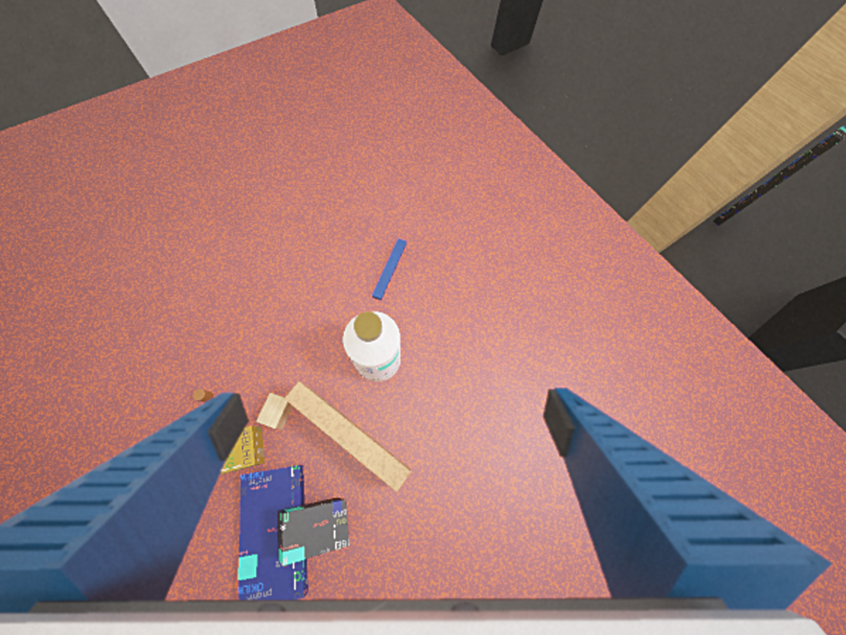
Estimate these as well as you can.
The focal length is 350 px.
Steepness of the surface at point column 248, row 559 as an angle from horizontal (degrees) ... 0 deg
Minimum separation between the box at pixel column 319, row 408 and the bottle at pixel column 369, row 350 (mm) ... 55 mm
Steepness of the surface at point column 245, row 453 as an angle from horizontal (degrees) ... 1 deg
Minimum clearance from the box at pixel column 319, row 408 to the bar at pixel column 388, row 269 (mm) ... 161 mm
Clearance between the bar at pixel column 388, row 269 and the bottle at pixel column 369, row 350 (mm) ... 59 mm
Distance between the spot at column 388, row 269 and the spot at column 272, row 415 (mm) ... 265 mm
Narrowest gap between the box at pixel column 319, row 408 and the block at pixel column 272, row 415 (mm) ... 10 mm
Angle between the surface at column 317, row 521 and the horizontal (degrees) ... 25 deg
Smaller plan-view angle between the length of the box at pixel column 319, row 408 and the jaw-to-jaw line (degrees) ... 37 deg
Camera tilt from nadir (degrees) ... 21 deg
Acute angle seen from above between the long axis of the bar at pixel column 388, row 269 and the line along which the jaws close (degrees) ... 69 deg
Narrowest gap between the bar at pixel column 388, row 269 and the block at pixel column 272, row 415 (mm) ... 187 mm
